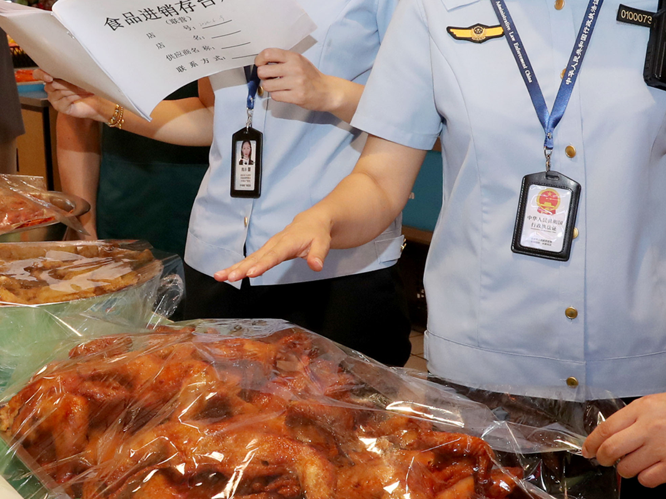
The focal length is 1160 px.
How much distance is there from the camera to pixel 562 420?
190 centimetres

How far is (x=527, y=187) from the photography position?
1991mm

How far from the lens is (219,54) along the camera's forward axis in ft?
6.94

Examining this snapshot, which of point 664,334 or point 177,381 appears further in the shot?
point 664,334

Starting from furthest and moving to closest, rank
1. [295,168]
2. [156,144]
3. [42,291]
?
1. [156,144]
2. [295,168]
3. [42,291]

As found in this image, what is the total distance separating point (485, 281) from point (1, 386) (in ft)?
2.77

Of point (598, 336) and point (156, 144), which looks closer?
point (598, 336)

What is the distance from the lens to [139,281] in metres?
2.03

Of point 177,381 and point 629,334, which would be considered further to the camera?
point 629,334

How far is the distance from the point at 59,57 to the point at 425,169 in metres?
4.30

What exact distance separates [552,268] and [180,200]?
5.55ft

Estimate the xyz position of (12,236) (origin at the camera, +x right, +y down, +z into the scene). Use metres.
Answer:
(-0.68, -0.03, 2.41)

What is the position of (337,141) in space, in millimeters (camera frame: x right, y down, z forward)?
(7, -242, 2590)

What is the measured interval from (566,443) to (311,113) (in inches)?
48.7

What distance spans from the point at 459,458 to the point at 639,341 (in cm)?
75

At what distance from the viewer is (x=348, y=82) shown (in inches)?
93.4

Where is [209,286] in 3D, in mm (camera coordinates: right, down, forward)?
(-295, 88, 2744)

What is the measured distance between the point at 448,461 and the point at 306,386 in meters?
0.20

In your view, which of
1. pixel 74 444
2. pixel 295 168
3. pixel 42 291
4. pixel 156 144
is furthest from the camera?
pixel 156 144

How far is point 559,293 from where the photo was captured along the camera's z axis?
6.61 feet

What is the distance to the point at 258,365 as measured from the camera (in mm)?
1497

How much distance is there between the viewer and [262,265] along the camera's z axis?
1.70 meters

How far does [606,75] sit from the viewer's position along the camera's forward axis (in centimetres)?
199
